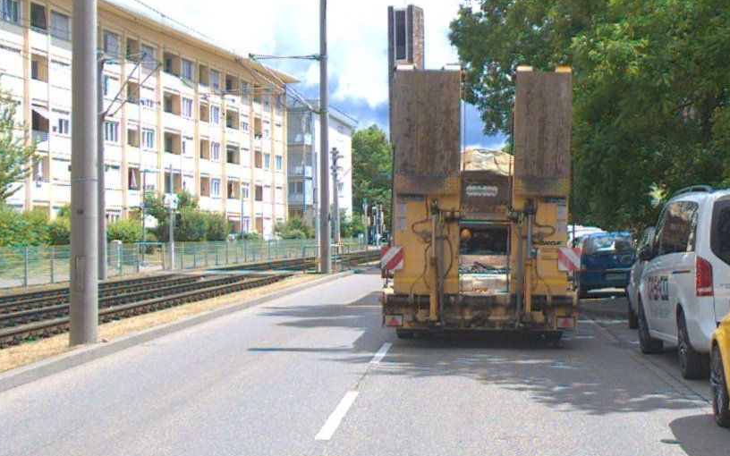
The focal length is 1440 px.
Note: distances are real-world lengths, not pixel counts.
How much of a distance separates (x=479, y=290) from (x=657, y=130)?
8.53 m

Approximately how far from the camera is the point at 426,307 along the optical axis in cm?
1835

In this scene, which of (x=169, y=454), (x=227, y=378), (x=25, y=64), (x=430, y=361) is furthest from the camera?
(x=25, y=64)

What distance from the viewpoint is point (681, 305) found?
15229 millimetres

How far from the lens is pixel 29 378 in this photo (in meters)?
14.3

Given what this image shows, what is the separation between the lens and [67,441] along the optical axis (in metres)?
10.5

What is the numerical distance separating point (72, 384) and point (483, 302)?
5945mm

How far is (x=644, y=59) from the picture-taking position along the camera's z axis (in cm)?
2237

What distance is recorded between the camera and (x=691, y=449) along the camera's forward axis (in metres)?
10.00

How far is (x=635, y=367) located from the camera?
15952 millimetres

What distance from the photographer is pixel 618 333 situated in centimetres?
2115

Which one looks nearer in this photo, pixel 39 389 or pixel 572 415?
pixel 572 415

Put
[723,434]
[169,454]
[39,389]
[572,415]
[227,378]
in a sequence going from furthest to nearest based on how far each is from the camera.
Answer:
[227,378]
[39,389]
[572,415]
[723,434]
[169,454]

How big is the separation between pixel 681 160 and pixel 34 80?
5754 cm

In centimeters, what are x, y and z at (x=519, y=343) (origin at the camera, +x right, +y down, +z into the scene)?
(209, 149, 1946)

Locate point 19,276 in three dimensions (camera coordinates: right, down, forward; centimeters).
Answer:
(-957, 129, 4116)

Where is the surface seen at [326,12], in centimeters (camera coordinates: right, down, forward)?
(-130, -694, 4889)

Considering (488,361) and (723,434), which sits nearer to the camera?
(723,434)

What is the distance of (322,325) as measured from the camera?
22935 mm

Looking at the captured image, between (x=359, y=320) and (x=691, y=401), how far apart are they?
468 inches

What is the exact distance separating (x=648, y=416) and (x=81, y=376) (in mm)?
6013

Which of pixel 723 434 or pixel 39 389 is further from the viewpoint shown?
pixel 39 389

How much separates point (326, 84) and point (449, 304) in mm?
31124
